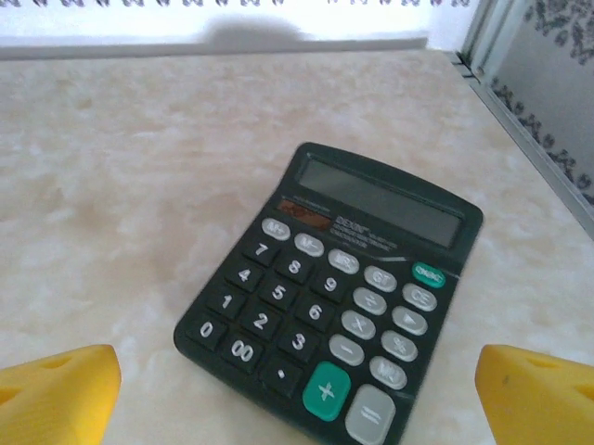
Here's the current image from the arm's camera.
Measured along the approach axis, the fingertips are short of the black calculator at (334, 297) by 8.7 cm.
Measured sideways from the fingers, the position of the black calculator at (334, 297) is 1.9 cm to the right.
